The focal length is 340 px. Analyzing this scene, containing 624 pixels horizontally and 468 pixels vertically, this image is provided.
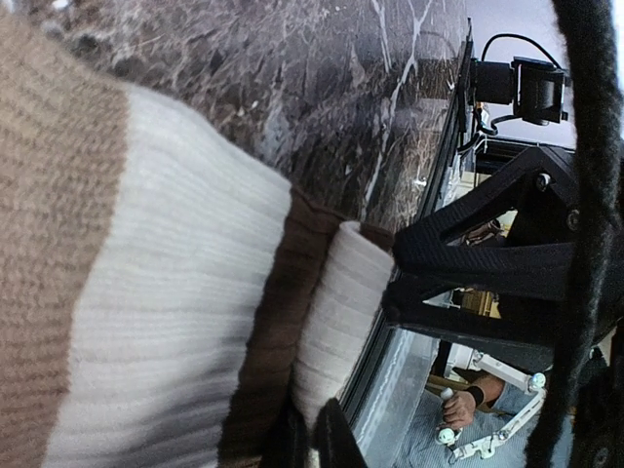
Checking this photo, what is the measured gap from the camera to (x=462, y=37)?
1.240 feet

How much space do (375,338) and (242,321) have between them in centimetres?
14.1

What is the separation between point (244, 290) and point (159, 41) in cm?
4.8

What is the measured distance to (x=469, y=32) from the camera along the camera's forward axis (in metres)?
0.459

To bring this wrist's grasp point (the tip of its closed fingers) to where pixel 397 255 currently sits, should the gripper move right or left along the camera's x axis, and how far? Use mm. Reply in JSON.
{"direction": "right", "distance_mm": 27}

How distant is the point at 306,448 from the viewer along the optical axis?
0.226 feet

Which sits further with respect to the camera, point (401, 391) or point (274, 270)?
point (401, 391)

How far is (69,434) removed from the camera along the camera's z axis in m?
0.033

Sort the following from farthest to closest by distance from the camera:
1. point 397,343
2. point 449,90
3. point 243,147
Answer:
point 449,90 → point 397,343 → point 243,147

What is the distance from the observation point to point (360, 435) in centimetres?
19.9

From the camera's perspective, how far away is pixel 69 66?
3.3 cm

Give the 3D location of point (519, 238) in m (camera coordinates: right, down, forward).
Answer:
(0.085, 0.001, 0.114)

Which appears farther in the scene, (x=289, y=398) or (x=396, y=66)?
(x=396, y=66)

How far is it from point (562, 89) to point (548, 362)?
0.390 meters

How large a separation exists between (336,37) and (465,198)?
0.227 ft

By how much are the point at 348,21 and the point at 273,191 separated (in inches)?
2.84

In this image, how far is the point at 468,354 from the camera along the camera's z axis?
2.842 feet

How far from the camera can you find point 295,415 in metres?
0.077

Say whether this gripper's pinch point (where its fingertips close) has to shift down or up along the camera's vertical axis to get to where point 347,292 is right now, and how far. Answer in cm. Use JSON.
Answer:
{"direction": "up", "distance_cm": 3.8}

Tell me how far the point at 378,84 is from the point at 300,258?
0.090m

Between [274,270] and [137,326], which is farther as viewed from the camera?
[274,270]

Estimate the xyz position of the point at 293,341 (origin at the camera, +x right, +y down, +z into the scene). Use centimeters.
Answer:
(-0.2, 2.7, 8.2)

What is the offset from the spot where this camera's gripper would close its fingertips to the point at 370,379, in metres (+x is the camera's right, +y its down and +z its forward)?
(0.041, 0.042, 0.111)

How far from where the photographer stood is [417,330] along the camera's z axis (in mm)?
111

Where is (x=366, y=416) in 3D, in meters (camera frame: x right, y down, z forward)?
(0.042, 0.122, 0.200)

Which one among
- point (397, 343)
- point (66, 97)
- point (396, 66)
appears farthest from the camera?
point (397, 343)

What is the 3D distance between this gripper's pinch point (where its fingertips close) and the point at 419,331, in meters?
0.048
